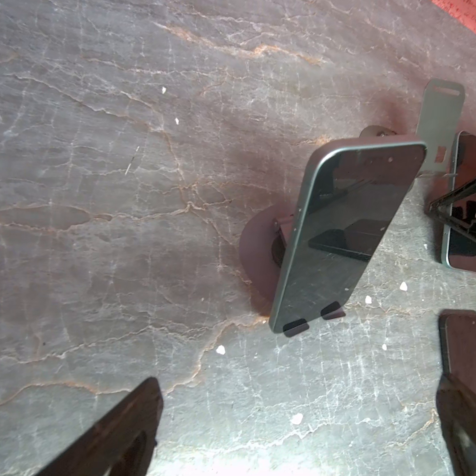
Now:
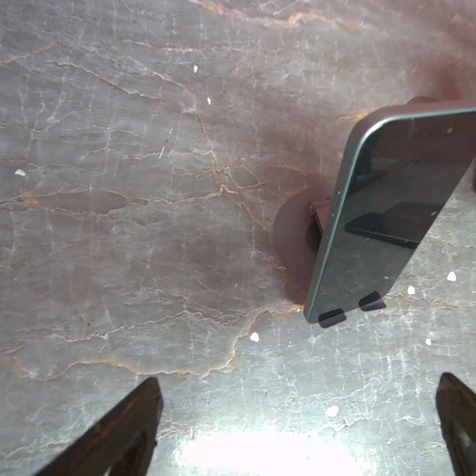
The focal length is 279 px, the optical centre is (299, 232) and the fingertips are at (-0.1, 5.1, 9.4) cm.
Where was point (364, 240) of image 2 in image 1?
[327, 255]
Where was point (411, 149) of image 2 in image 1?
[369, 171]
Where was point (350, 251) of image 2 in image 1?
[314, 266]
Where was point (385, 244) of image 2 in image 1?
[346, 258]
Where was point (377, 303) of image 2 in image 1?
[337, 312]
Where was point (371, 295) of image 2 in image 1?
[332, 305]
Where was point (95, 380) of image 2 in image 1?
[50, 403]
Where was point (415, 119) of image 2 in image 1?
[361, 150]
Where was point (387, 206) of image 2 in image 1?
[347, 223]
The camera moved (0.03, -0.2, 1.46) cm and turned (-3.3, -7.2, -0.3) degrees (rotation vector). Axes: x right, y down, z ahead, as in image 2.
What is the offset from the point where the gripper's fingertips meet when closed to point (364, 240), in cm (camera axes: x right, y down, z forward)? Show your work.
In image 1: (327, 255)
Lens distortion: small
Without the rotation = (327, 255) rotated by (3.3, 7.2, 0.3) degrees = (363, 239)
Shift in x = 363 - 364 = -1 px, too small to triangulate
Estimated depth: about 14.4 cm
Right of the camera = (x - centre x) * depth / focal length = (364 - 299) * 14.4 / 279 = 3.4 cm
Down from the camera = (y - centre y) * depth / focal length = (240 - 232) * 14.4 / 279 = 0.4 cm
Offset = (right, down, depth) - fingertips = (3.4, 0.4, 14.4) - (-0.1, 5.1, 9.4) = (3.5, -4.7, 5.0) cm
Between the fingers? no
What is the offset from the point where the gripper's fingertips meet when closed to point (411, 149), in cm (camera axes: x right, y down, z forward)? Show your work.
In image 1: (369, 171)
Lens distortion: small
Without the rotation = (369, 171) rotated by (3.3, 7.2, 0.3) degrees = (409, 151)
Shift in x = 409 - 411 = -2 px, too small to triangulate
Estimated depth: about 10.8 cm
Right of the camera: about 4.4 cm
Down from the camera: about -3.0 cm
Offset = (right, down, depth) - fingertips = (4.4, -3.0, 10.8) - (-0.1, 5.1, 9.4) = (4.5, -8.1, 1.4) cm
Between the fingers? no
